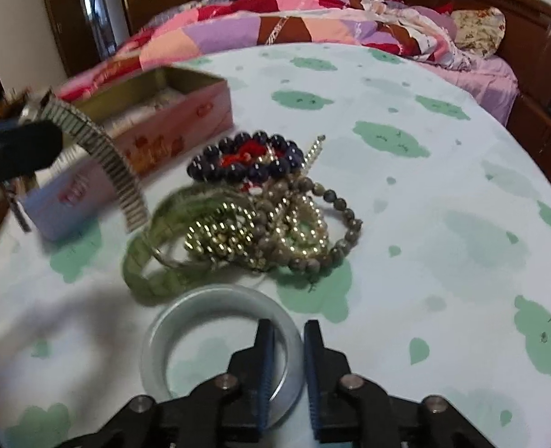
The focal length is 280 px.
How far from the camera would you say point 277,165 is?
176 mm

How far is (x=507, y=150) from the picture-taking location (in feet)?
0.708

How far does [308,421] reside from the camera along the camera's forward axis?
89 millimetres

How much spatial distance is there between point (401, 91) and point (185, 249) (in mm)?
304

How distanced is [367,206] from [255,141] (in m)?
0.100

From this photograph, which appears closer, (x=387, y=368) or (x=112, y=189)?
(x=387, y=368)

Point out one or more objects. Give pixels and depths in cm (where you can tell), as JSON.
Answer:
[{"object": "desk", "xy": [430, 221], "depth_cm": 16.2}, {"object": "bangle", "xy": [221, 302]}]

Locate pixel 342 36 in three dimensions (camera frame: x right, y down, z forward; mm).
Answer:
(231, -689, 822)

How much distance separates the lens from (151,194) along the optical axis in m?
0.195

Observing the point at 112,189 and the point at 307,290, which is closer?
the point at 307,290

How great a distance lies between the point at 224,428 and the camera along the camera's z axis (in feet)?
0.190

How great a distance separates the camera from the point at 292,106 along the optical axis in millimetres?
269

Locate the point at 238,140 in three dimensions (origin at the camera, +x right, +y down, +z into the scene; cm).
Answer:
(-3.0, -6.8, 21.6)

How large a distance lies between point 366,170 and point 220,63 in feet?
1.033

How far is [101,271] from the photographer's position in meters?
0.150

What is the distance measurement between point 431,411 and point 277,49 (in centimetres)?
49.1

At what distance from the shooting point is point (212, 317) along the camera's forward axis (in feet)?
0.427

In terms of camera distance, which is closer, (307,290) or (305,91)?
(307,290)
